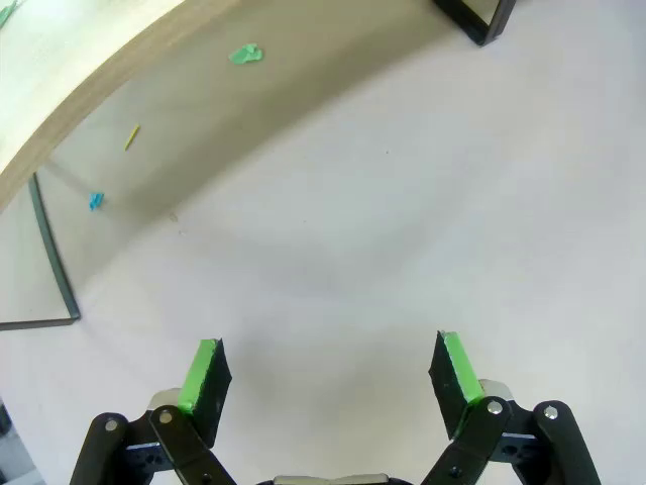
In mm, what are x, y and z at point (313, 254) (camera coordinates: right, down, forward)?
(-7, 4, 239)

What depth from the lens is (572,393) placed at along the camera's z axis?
0.684 ft

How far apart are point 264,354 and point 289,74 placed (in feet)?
0.663

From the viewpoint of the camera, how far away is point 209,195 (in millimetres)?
251

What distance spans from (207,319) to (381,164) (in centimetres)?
16.0

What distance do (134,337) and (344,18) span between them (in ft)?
0.980

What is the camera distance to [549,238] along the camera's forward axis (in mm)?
221

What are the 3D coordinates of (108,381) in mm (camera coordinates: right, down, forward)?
(-177, 109, 251)

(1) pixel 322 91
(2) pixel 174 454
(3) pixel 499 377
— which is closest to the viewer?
(2) pixel 174 454

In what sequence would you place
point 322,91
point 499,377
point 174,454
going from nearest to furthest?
point 174,454
point 499,377
point 322,91

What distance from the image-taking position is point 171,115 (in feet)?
0.859

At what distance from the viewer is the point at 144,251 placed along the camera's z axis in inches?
10.02

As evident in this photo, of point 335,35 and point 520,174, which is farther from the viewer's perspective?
point 335,35

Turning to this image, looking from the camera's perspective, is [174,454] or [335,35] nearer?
[174,454]

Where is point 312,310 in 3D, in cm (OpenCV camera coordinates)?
(-0.8, 4.1, 23.6)

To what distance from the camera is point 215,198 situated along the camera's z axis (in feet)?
0.822

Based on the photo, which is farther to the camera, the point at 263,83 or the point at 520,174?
the point at 263,83

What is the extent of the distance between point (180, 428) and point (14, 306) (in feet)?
1.078

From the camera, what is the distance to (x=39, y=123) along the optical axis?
0.093m

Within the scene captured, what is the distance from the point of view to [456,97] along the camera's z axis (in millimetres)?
236

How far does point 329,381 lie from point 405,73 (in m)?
0.223

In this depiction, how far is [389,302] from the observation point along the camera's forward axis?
0.757 ft

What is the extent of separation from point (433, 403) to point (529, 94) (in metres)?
0.235
